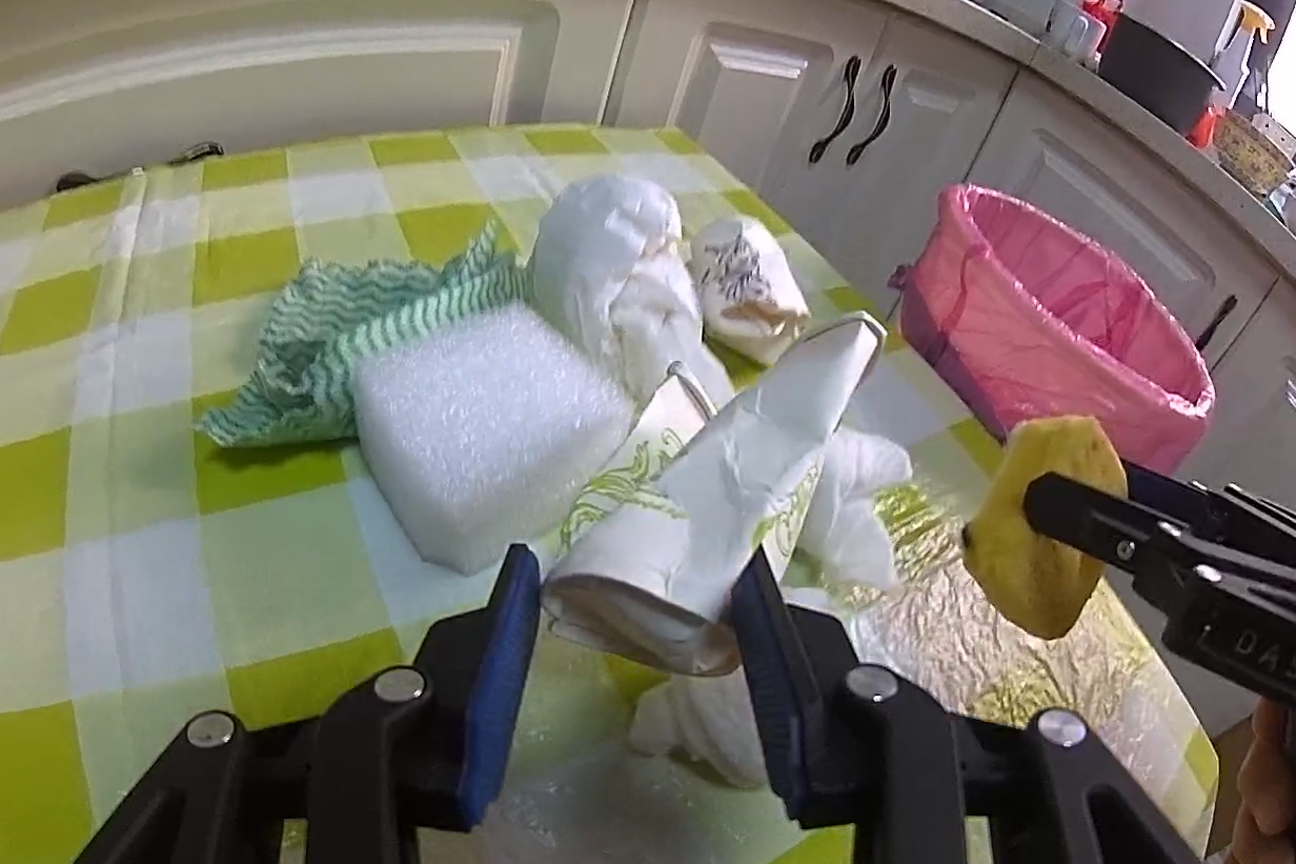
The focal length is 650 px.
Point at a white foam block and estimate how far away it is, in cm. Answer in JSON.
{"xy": [484, 421], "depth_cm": 18.0}
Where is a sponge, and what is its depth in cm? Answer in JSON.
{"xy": [1034, 578], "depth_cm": 16.8}
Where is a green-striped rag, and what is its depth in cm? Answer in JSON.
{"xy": [332, 317], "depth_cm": 24.9}
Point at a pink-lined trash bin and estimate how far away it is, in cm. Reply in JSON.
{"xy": [1021, 313], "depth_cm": 29.8}
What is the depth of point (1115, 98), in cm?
56.7
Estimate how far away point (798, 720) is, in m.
0.072
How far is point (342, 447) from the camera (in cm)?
21.9
